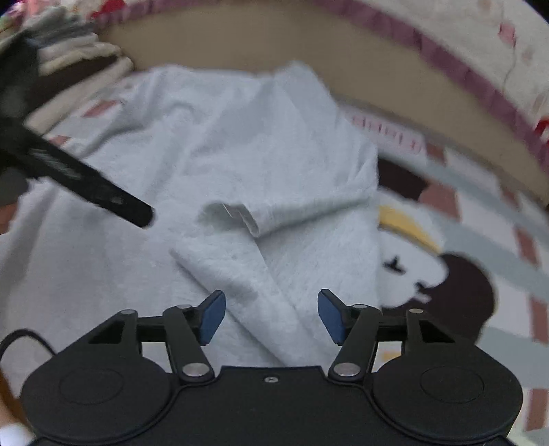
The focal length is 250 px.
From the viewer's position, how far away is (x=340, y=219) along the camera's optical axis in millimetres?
230

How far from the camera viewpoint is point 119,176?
25.8 cm

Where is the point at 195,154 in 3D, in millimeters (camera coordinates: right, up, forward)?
(-87, 97, 281)

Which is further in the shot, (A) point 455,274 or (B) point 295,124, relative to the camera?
(B) point 295,124

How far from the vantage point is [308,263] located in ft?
0.678

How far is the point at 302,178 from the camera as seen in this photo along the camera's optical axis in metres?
0.260

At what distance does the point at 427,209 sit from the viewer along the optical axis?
10.47 inches

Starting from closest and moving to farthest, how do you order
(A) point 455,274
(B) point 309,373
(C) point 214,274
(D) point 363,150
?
(B) point 309,373, (C) point 214,274, (A) point 455,274, (D) point 363,150

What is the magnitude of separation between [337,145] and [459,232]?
0.618ft

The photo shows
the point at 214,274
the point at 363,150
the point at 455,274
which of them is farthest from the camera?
the point at 363,150

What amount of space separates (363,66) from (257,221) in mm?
346

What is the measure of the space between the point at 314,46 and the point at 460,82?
0.832 ft

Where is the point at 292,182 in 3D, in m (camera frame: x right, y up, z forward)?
(0.023, 0.056, 0.257)

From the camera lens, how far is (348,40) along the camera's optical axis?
0.309 metres

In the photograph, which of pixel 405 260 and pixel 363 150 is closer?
pixel 405 260

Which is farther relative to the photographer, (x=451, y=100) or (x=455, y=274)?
(x=451, y=100)

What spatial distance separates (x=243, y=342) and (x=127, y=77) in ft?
2.125

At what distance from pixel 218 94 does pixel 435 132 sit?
380mm

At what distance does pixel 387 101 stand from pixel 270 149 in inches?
10.11

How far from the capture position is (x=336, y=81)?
37.9 centimetres

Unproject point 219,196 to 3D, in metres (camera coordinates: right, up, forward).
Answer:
(-0.049, 0.040, 0.245)

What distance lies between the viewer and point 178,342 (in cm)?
6.6

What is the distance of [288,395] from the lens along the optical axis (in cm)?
4.8
